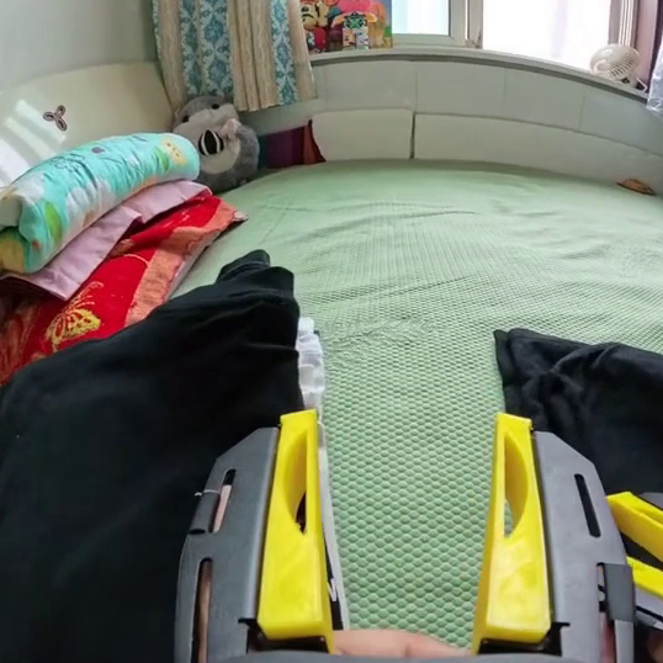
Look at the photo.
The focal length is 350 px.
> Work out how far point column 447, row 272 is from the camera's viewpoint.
650 mm
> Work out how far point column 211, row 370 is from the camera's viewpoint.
252 mm
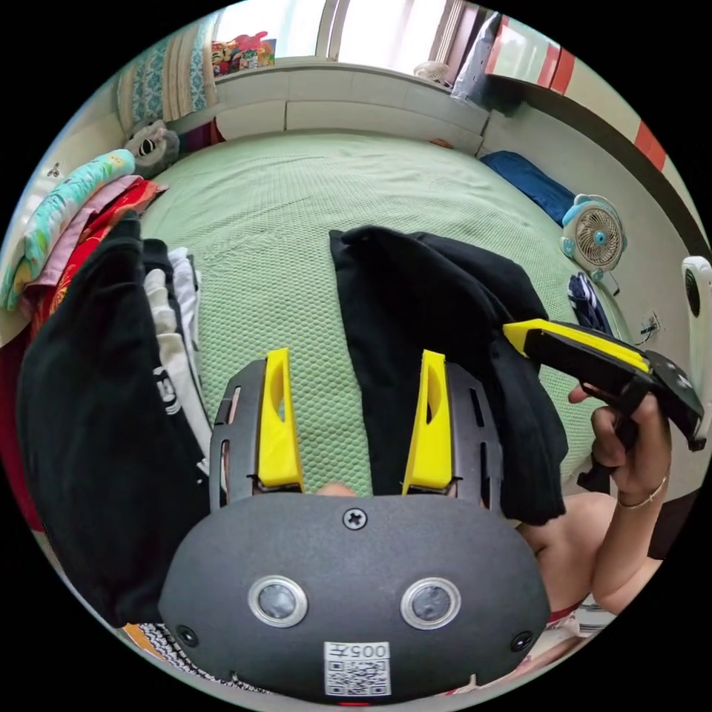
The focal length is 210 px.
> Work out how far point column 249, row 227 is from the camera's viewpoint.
356 mm
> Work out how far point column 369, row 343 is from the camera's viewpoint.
289 mm
